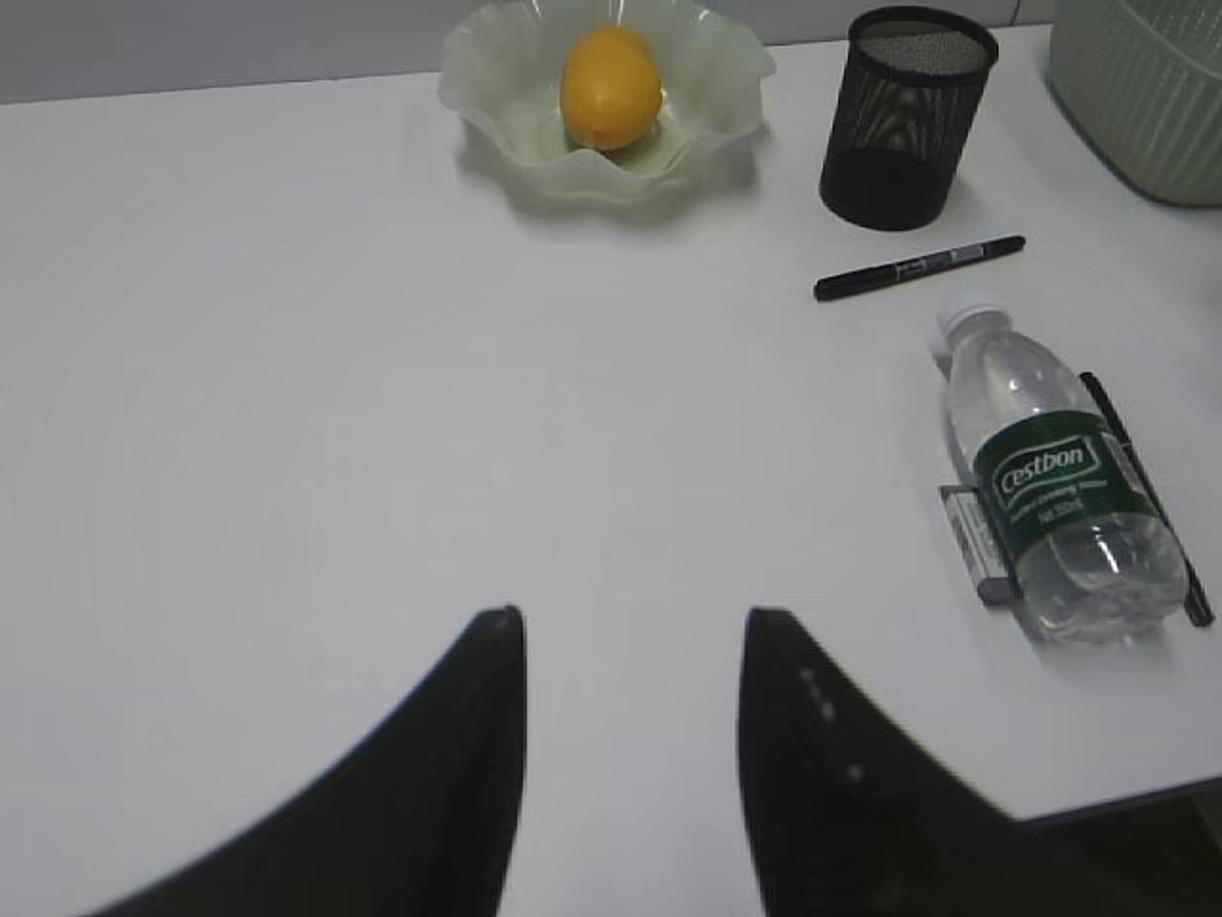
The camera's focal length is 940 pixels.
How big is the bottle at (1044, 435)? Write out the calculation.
True size ≈ 16.3 cm
Edge pixels: (991, 305), (1126, 635)
Size in the image = √((1126 − 991)² + (635 − 305)²) = 357 px
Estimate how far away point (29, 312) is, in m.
0.498
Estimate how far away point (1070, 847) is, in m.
0.348
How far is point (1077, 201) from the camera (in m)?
0.592
